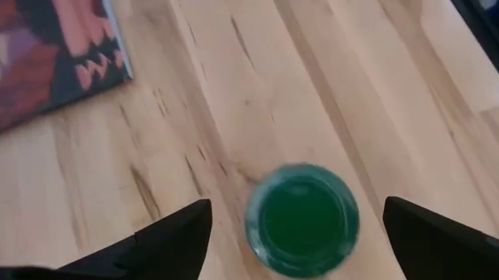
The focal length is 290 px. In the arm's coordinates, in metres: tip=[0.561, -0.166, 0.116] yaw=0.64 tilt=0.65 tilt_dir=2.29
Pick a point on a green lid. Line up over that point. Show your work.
Green lid: at (301, 216)
Spot straight below the gripper: (301, 212)
Error right in the image ≈ 0.000 m
Error up in the image ≈ -0.001 m
Image right, in the arm's axes = (cos(yaw), sin(yaw)) = (cos(0.64), sin(0.64)) = (0.802, 0.597)
Image up, in the arm's axes = (-sin(yaw), cos(yaw)) = (-0.597, 0.802)
Move = error right * image right + error up * image up = 0.000 * (0.802, 0.597) + (-0.001) * (-0.597, 0.802) = (0.001, -0.001) m
New position = tip + move = (0.561, -0.166) + (0.001, -0.001) = (0.562, -0.167) m
Length of the move = sqrt(0.001^2 + (-0.001)^2) = 0.001 m
Lined up before the move (within 0.02 m)? 0.001 < 0.02, so yes
